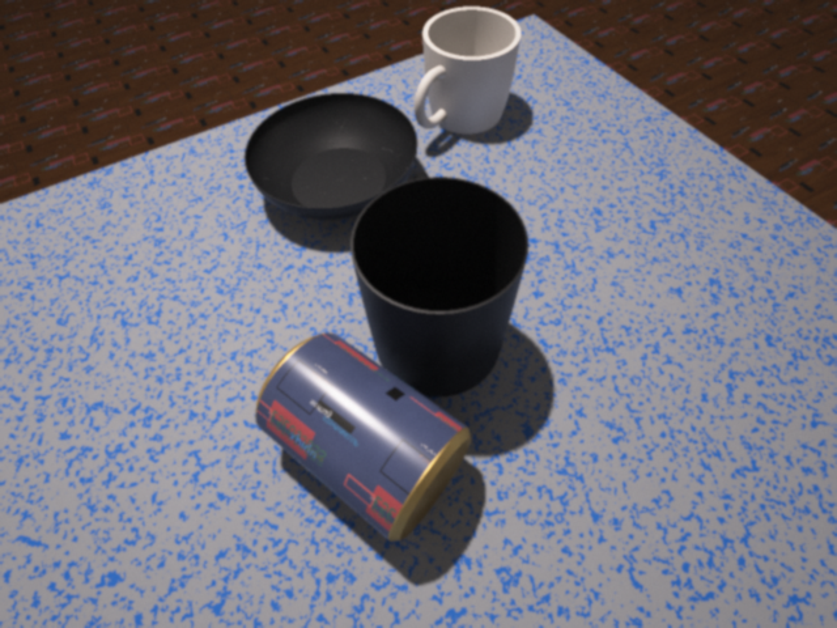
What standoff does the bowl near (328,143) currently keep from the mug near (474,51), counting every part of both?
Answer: 0.9 cm
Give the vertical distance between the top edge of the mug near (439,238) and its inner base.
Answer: 11.1 cm
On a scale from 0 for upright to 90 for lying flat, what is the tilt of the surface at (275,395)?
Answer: 56°
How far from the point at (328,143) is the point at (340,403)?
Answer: 30.6 cm
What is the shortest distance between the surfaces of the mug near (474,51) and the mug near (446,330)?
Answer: 11.7 cm
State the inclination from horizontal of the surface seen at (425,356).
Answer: 89°
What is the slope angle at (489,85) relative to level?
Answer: 87°
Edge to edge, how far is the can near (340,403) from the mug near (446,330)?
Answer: 0.9 cm
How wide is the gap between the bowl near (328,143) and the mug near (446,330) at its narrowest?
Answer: 3.5 cm
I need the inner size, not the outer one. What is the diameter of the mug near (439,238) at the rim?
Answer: 9.5 cm
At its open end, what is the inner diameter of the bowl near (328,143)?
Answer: 14.7 cm
